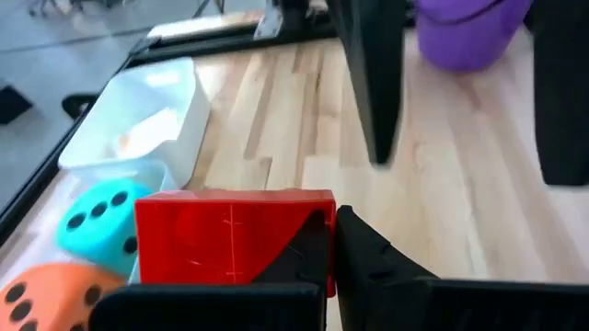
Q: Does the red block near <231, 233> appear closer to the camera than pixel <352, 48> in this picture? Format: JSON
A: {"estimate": false}
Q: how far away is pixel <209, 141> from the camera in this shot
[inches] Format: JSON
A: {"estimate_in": 17.4}
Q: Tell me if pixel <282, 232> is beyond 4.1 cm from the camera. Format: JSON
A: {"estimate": true}
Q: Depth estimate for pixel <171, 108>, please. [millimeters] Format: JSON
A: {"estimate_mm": 480}
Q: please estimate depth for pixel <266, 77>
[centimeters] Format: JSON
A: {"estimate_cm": 51.3}
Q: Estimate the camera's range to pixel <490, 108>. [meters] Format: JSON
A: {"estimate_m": 0.371}
